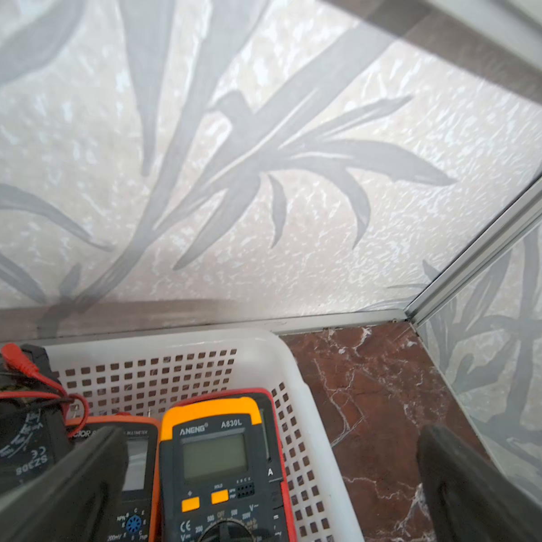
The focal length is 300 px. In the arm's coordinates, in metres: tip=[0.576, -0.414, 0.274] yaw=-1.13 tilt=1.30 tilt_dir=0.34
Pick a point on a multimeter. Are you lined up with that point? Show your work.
Multimeter: at (223, 482)
Going straight down, the gripper lands at: (199, 518)
Offset right in the picture ≈ 0.012 m
Offset up in the picture ≈ 0.016 m
Picture right, in the arm's axes = (cos(yaw), sin(yaw)) = (cos(-1.13), sin(-1.13)) = (0.427, -0.904)
Picture up, in the arm's axes = (-sin(yaw), cos(yaw)) = (0.904, 0.427)
Move = offset right × picture right + offset up × picture up = 0.012 × (0.427, -0.904) + 0.016 × (0.904, 0.427) = (0.020, -0.004) m
Goal = tip + move = (0.576, -0.414) + (0.020, -0.004) = (0.596, -0.418) m
Distance to move = √(0.020² + (-0.004)²) = 0.02040 m
Lined up (within 0.02 m)? 0.02040 ≥ 0.02, so no
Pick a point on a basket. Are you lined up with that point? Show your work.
Basket: at (133, 375)
Going straight down, the gripper lands at: (199, 518)
Offset right in the picture ≈ -0.065 m
Offset up in the picture ≈ 0.099 m
Picture right, in the arm's axes = (cos(yaw), sin(yaw)) = (cos(-1.13), sin(-1.13)) = (0.427, -0.904)
Picture up, in the arm's axes = (-sin(yaw), cos(yaw)) = (0.904, 0.427)
Move = offset right × picture right + offset up × picture up = -0.065 × (0.427, -0.904) + 0.099 × (0.904, 0.427) = (0.062, 0.101) m
Goal = tip + move = (0.576, -0.414) + (0.062, 0.101) = (0.638, -0.313) m
Distance to move = √(0.062² + 0.101²) = 0.119 m
Lined up (within 0.02 m)? 0.119 ≥ 0.02, so no
